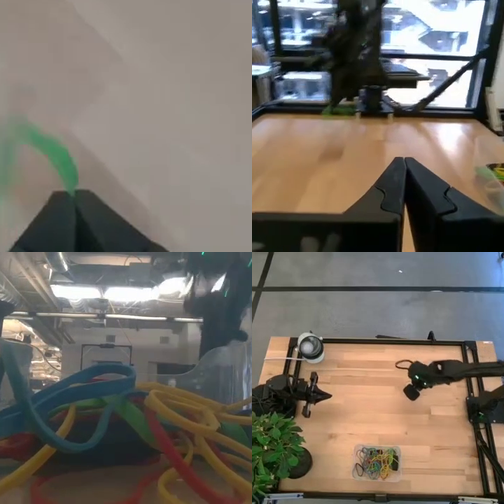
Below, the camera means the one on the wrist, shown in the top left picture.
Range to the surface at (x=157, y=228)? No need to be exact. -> 8 inches or so.
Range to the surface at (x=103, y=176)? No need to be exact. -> 8 inches or so.
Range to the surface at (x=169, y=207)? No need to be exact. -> 8 inches or so.
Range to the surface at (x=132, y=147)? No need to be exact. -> 8 inches or so.
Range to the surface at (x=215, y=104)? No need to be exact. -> 9 inches or so.
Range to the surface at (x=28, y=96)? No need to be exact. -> 8 inches or so.
